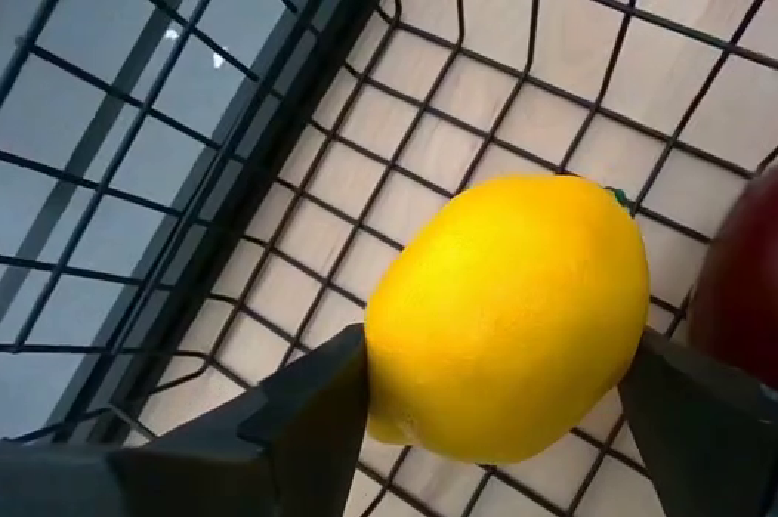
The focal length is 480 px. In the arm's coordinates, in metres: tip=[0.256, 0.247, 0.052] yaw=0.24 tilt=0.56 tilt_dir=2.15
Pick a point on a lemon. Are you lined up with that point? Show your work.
Lemon: pixel (503, 319)
Where the gripper would land: (497, 353)
Error right in the picture ≈ 0.006 m
Error up in the picture ≈ 0.006 m
Picture right, in the arm's axes = (cos(yaw), sin(yaw)) = (cos(0.24), sin(0.24)) = (0.971, 0.238)
Picture up, in the arm's axes = (-sin(yaw), cos(yaw)) = (-0.238, 0.971)
Move = error right × picture right + error up × picture up = 0.006 × (0.971, 0.238) + 0.006 × (-0.238, 0.971) = (0.004, 0.007) m
Goal = tip + move = (0.256, 0.247) + (0.004, 0.007) = (0.260, 0.254) m
Distance to move = √(0.004² + 0.007²) = 0.008 m
Lined up (within 0.02 m)? 0.008 < 0.02, so yes
